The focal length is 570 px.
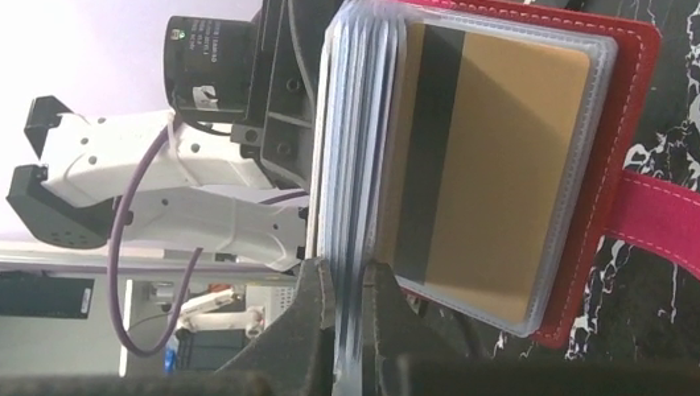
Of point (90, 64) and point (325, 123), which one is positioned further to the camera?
point (90, 64)

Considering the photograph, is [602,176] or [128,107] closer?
[602,176]

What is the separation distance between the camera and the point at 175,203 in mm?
556

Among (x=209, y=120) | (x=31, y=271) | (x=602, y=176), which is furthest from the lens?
(x=31, y=271)

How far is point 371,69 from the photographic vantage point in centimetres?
12.2

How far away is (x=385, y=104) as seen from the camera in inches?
4.86

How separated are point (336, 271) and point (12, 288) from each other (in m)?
1.117

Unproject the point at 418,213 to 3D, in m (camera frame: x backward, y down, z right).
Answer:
(-0.156, 0.004, 0.019)

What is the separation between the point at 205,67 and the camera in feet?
1.096

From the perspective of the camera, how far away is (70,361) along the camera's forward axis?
3062 millimetres

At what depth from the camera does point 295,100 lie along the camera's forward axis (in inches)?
10.27

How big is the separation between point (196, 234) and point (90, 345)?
2944mm

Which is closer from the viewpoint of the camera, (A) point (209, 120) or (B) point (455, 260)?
(B) point (455, 260)

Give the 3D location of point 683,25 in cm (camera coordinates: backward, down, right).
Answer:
(-26.5, -8.1, 15.7)

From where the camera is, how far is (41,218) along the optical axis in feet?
1.548

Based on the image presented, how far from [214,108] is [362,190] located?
0.244m

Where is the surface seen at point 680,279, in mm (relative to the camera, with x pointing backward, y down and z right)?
(-256, 37, 151)

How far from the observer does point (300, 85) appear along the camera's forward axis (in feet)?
0.854

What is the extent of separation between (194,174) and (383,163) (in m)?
0.339

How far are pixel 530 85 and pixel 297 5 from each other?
13.4 centimetres

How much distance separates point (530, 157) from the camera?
0.146 meters

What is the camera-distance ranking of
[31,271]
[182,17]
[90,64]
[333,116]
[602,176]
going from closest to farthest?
1. [333,116]
2. [602,176]
3. [182,17]
4. [90,64]
5. [31,271]

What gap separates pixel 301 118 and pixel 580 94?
0.144m
